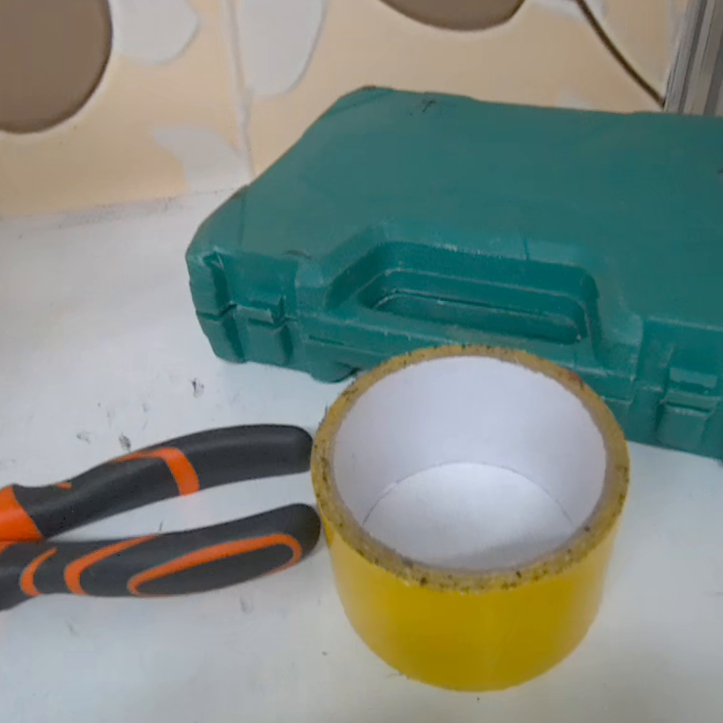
Can you estimate how wide the yellow roll actually is?
A: 3.1 inches B: 2.0 inches
A
